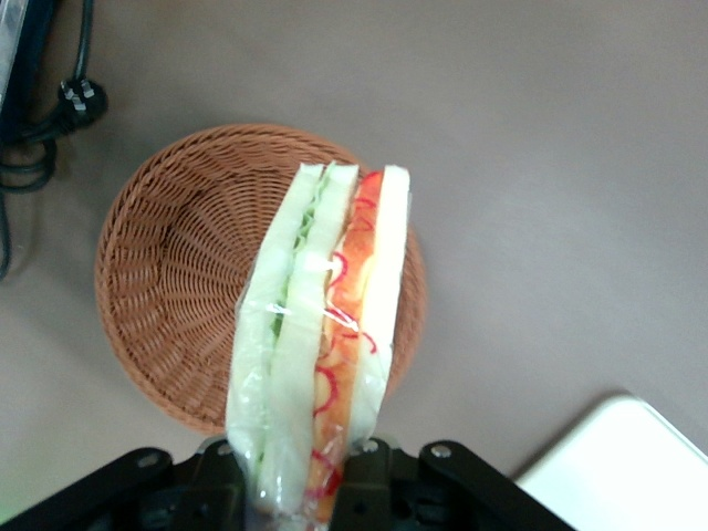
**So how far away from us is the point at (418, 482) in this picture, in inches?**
Somewhere near 4.2 in.

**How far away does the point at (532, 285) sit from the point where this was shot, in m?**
The point at (532, 285) sits about 0.421 m away.

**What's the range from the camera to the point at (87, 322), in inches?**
That's 17.6 in.

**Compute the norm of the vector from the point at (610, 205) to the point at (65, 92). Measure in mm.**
Around 503 mm.

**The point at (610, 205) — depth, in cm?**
Maybe 40.3 cm.

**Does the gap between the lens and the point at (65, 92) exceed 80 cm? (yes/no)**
no

